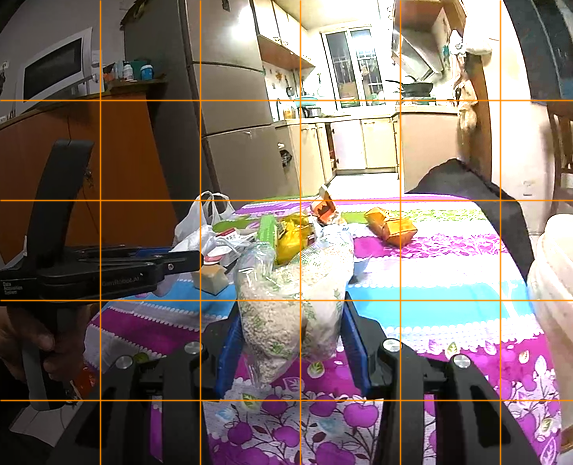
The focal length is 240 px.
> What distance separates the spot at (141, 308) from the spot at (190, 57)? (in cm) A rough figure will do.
around 99 cm
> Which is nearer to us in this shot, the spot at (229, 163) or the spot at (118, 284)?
the spot at (118, 284)
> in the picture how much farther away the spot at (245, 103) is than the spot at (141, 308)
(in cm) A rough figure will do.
around 78 cm
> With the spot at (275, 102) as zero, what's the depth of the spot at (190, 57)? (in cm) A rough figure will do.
around -168 cm
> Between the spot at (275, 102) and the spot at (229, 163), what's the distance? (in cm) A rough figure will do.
around 183 cm
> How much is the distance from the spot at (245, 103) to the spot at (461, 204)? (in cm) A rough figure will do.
around 106 cm
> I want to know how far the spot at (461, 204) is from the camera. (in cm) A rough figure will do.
around 40 cm
